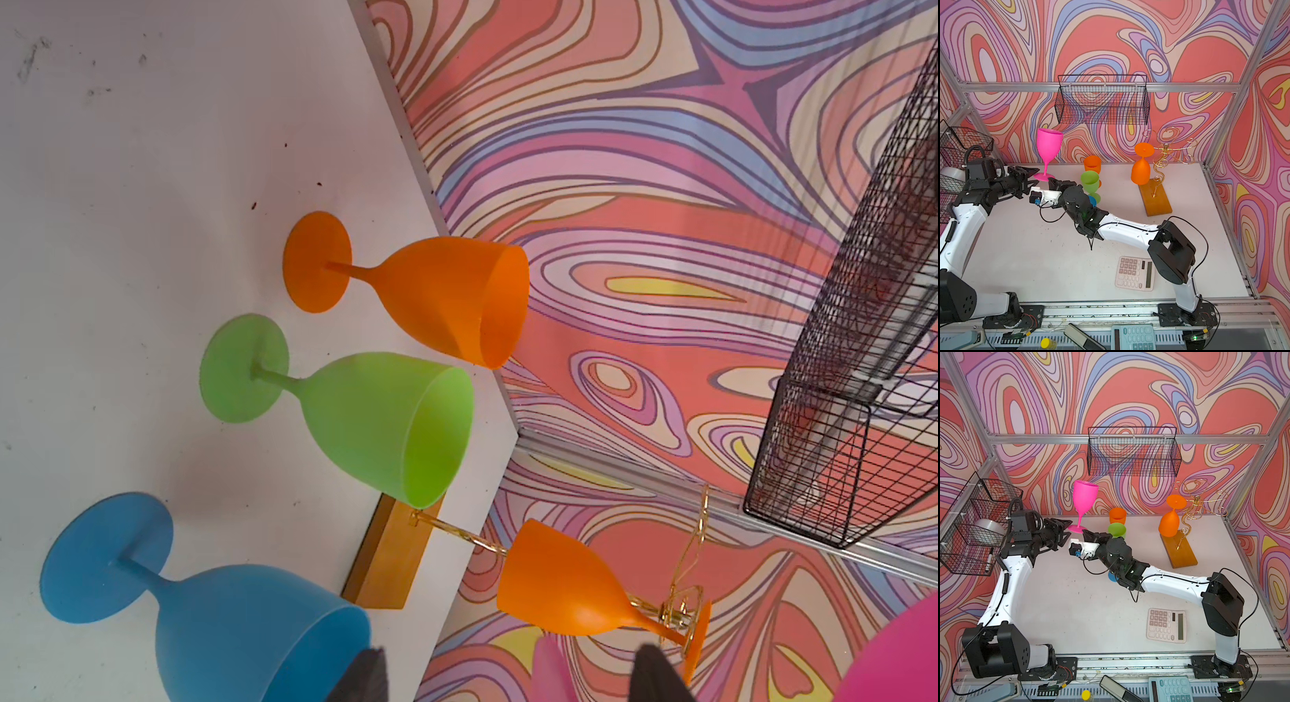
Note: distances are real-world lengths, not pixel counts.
Please compute the straight-line distance between the spot at pixel [445, 652] and the spot at pixel [467, 19].
Answer:
852 mm
I'd like to know which is nearer the camera: the spot at pixel [580, 308] or the spot at pixel [467, 19].
Answer:
The spot at pixel [467, 19]
Going by depth from the camera, is the spot at pixel [473, 576] the nearer one relative to the spot at pixel [535, 56]?
Answer:
No
distance the spot at pixel [662, 128] and the spot at pixel [580, 308]
Answer:
259 mm
For this photo, is the spot at pixel [662, 128] or the spot at pixel [445, 652] closer to the camera?
Answer:
The spot at pixel [662, 128]
From where this photo was taken, how far away is the spot at pixel [483, 636]?
Answer:
873 mm
